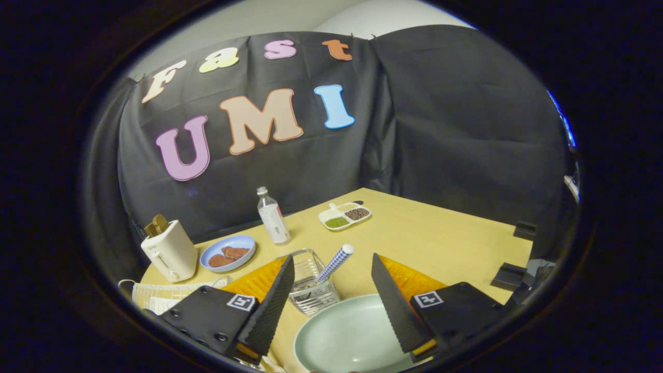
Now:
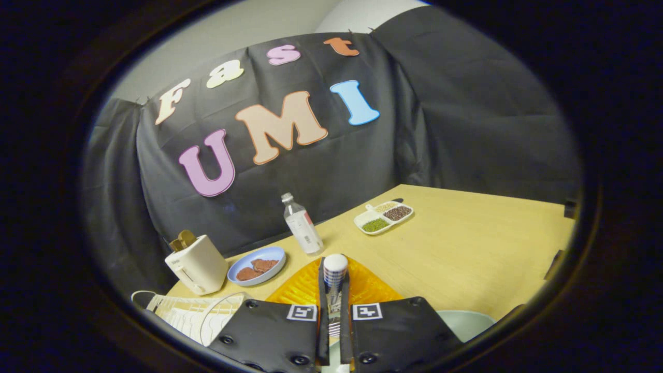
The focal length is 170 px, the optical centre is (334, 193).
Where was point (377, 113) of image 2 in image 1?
[352, 119]
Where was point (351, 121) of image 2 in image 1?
[327, 124]
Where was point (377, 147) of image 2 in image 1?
[346, 151]
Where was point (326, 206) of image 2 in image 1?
[292, 201]
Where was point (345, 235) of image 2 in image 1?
[309, 229]
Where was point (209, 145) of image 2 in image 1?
[188, 129]
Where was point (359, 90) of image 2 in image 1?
[341, 95]
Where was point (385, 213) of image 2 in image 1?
[346, 213]
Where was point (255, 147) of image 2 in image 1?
[233, 138]
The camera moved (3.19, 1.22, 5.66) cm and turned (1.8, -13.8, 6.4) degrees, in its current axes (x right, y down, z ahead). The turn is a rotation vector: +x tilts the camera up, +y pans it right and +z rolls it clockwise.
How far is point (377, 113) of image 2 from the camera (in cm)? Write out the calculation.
In image 1: (352, 119)
Lens distortion: too large to triangulate
Depth ≈ 78.2 cm
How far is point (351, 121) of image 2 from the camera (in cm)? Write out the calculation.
In image 1: (327, 124)
Lens distortion: too large to triangulate
Depth ≈ 75.7 cm
